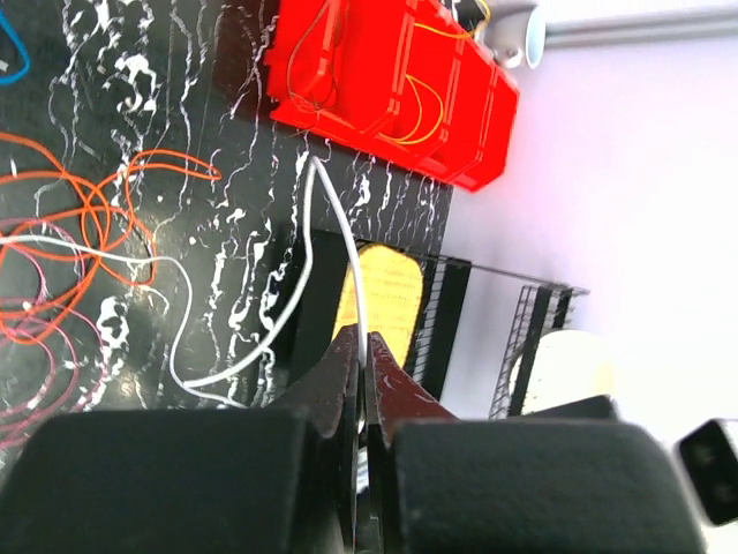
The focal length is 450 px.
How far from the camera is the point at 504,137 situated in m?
0.758

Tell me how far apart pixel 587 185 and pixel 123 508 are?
0.833 meters

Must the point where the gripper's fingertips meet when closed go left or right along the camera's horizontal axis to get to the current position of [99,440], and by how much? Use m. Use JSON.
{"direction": "left", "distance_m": 0.018}

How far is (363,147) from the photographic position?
53.1cm

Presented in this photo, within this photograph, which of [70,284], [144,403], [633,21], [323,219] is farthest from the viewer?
[633,21]

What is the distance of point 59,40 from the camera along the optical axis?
299mm

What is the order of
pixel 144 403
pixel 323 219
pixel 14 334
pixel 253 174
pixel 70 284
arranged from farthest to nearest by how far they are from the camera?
pixel 323 219
pixel 253 174
pixel 144 403
pixel 70 284
pixel 14 334

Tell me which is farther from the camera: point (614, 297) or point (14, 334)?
point (614, 297)

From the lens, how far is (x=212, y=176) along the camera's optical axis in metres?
0.414

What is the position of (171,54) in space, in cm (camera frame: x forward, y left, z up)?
(36.0, 16.1, 18.3)

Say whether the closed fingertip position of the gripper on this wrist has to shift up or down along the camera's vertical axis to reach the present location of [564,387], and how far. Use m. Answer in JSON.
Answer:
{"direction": "down", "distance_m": 0.144}

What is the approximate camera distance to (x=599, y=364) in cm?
68.4

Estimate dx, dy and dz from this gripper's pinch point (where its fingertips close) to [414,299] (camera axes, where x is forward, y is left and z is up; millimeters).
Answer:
(522, -67, -8)

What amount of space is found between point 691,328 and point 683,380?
0.080 meters

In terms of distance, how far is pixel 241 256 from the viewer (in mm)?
462

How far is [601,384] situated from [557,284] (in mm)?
174

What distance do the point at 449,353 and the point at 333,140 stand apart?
0.495m

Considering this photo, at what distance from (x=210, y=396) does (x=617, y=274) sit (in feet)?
2.098

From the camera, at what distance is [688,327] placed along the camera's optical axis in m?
0.672

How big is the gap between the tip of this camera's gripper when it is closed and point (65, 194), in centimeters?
29.0

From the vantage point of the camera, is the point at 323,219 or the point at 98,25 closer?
the point at 98,25

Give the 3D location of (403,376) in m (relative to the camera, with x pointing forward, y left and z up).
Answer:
(0.101, -0.007, -0.021)

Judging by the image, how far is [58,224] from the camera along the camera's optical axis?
321mm

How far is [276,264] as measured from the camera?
1.650ft

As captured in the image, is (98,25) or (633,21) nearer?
(98,25)

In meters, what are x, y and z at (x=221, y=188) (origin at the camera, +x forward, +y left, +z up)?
(0.425, 0.141, 0.088)

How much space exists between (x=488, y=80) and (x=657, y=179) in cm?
30.9
